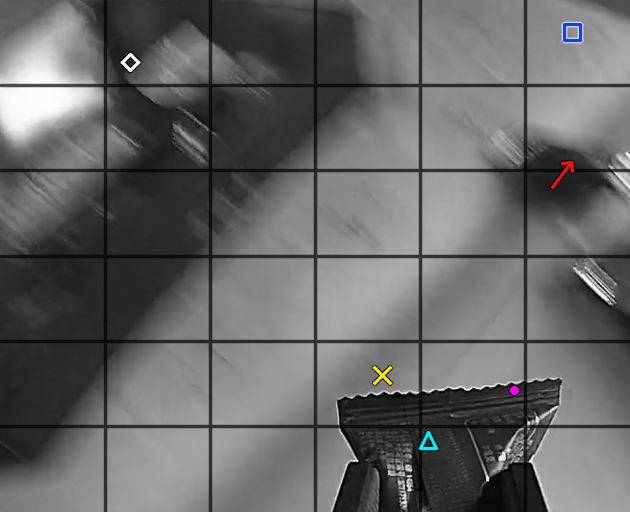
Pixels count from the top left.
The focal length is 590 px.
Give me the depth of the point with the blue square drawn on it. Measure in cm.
36.9

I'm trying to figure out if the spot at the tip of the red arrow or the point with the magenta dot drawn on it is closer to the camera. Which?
point with the magenta dot drawn on it

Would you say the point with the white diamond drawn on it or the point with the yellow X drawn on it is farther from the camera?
point with the white diamond drawn on it

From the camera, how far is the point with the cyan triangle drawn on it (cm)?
12.1

